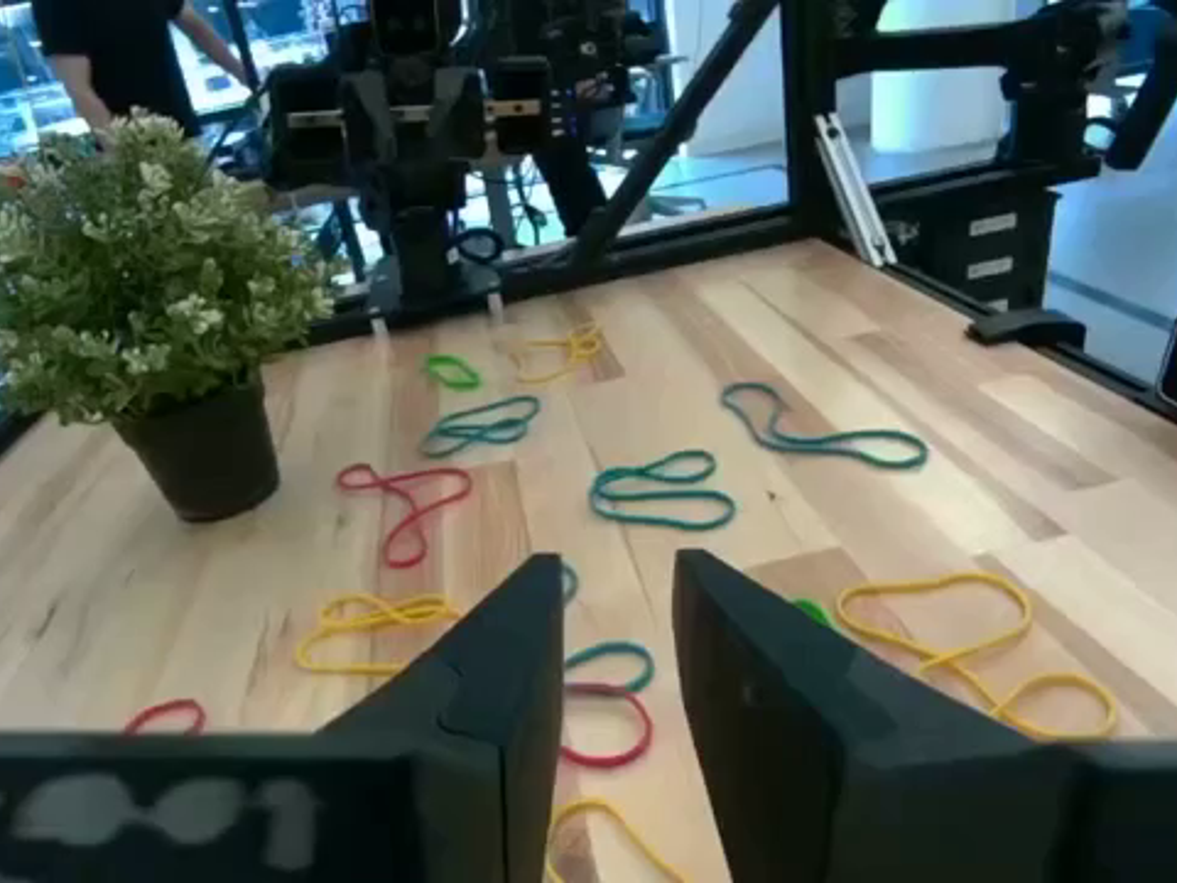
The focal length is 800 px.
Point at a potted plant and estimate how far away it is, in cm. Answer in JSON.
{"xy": [131, 290], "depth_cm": 38.0}
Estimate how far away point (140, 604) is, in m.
0.408
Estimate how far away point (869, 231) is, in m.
0.675
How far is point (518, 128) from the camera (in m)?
0.566
